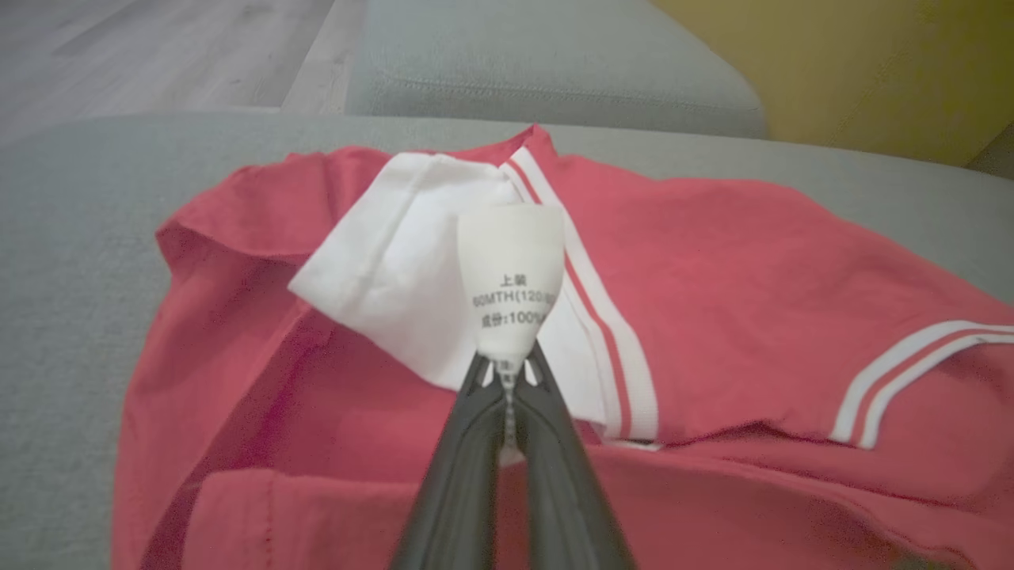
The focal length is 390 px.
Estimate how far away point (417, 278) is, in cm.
13.0
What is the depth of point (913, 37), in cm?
40.1
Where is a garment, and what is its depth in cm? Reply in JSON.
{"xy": [801, 357], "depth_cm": 14.6}
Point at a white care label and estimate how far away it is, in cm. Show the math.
Location: (508, 234)
Edges: (509, 205), (515, 374)
Size in pixels = √((515 - 509)² + (374 - 205)²) = 169 px
Actual size ≈ 3.8 cm
Depth = focal length · actual size / size in pixels = 390 · 3.8 / 169 = 8.8 cm
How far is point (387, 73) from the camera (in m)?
0.419
